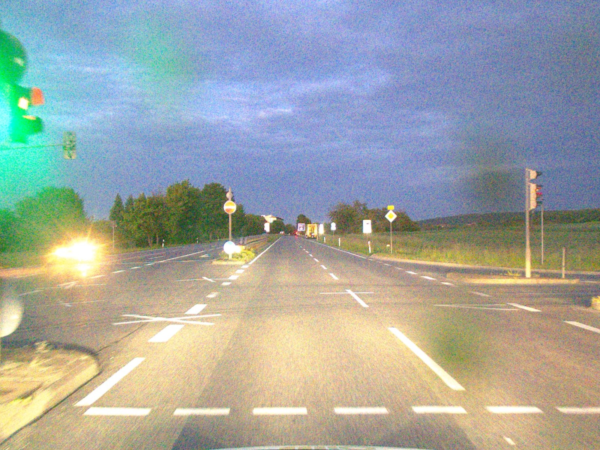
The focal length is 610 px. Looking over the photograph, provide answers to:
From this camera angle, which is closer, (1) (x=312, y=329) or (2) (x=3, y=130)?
(2) (x=3, y=130)

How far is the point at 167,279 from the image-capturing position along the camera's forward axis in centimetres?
2022

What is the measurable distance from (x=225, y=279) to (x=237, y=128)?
12.1 m

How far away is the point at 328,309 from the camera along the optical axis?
1253cm

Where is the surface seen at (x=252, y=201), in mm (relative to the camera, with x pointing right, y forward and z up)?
(-2418, 30637, 1115)

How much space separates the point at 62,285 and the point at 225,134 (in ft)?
44.0

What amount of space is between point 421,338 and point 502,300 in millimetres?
6425

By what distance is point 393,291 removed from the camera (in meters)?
16.5

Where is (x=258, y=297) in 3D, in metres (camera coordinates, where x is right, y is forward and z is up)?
(-1.01, 14.58, -1.67)

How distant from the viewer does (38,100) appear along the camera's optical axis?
6.15 meters

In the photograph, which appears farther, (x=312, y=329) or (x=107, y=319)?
(x=107, y=319)

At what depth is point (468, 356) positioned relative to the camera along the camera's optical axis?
7.79m

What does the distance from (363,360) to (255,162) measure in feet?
77.7

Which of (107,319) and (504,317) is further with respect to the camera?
(504,317)

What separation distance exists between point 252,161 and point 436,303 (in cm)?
1815

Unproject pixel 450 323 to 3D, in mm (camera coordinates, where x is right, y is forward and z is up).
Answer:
(2647, 10688, -1648)

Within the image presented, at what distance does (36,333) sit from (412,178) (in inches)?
1354

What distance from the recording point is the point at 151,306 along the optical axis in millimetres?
12663

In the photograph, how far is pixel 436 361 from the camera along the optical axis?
291 inches

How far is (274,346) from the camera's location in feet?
27.4

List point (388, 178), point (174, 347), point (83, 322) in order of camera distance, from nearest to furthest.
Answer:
point (174, 347)
point (83, 322)
point (388, 178)

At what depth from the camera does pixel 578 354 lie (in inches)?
319

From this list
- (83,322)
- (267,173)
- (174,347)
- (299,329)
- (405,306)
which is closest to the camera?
(174,347)
